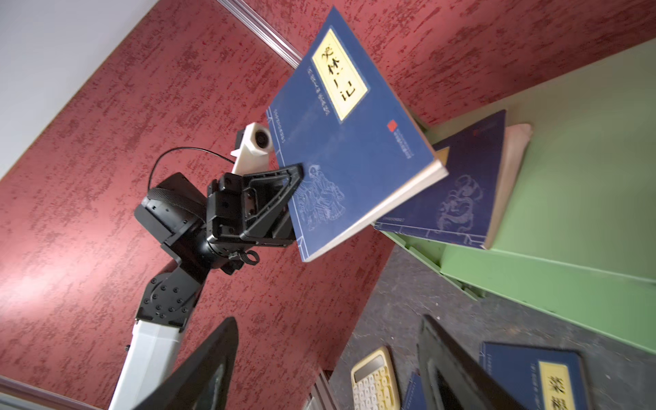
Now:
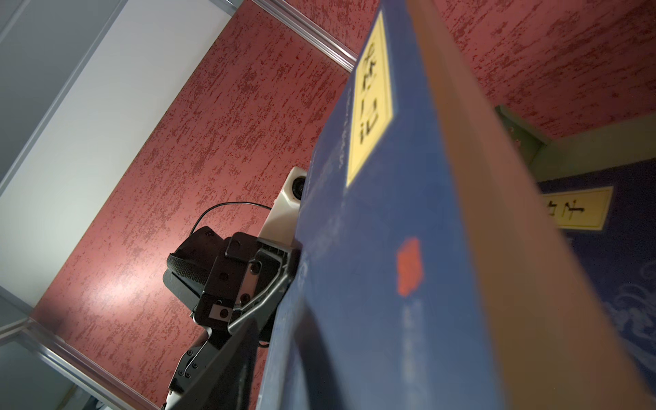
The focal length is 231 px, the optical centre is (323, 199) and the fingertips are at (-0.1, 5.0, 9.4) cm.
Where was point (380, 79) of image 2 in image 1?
[348, 71]
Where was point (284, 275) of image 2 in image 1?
[296, 178]
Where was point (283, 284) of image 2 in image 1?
[296, 183]
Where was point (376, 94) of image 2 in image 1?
[347, 78]
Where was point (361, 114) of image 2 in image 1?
[337, 87]
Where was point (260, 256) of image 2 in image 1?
[253, 184]
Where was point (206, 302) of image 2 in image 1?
[218, 223]
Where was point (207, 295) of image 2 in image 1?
[219, 217]
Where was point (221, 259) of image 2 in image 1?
[218, 193]
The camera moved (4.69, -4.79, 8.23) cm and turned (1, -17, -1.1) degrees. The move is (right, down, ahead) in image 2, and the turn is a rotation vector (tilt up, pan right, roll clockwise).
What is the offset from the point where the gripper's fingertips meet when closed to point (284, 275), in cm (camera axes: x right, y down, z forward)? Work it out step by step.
Match in image 1: (296, 178)
Lens distortion: small, but non-square pixels can throw off triangulation
Estimated depth ≈ 12.2 cm
Right of the camera ≈ -2.1 cm
Down from the camera ≈ 3.8 cm
From the fingertips = (right, down, depth) - fingertips = (-2.1, 3.8, 12.2) - (-0.1, 5.0, 9.4) = (-2.0, -1.2, 2.8) cm
Between the fingers? no
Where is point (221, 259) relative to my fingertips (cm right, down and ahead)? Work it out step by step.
Match in image 1: (218, 193)
Lens distortion: small
Corrected for the turn = (218, 193) rotated by (-1, 17, 1.1) degrees = (293, 196)
Shift in x = 293 - 221 = 72 px
Pixels from centre = 293 - 323 = -30 px
Depth = (focal length · move right - pixels from centre · move ahead) / shift = (231 · 4.69 - (-30) · 8.23) / 72 = (1083.39 - (-246.9)) / 72 = 1330.29 / 72 = 18.5 cm
Right of the camera ≈ -8.2 cm
Down from the camera ≈ 4.5 cm
From the fingertips = (right, down, depth) - fingertips = (-8.2, 4.5, 18.5) - (-0.1, 5.0, 9.4) = (-8.1, -0.5, 9.1) cm
Between the fingers? no
